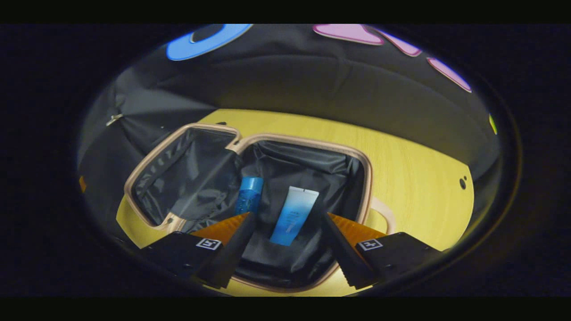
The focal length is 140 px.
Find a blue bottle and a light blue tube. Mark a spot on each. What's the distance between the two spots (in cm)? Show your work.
Blue bottle: pixel (252, 183), depth ≈ 21.2 cm
Light blue tube: pixel (300, 199), depth ≈ 21.4 cm
Difference across the image ≈ 7.9 cm
Depth difference = 21.4 - 21.2 = 0.2 cm
Distance = sqrt(difference across the image^2 + depth difference^2) = sqrt(7.9^2 + 0.2^2) = 7.9 cm
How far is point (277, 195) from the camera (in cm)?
22.3
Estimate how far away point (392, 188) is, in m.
0.218
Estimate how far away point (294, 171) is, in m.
0.246
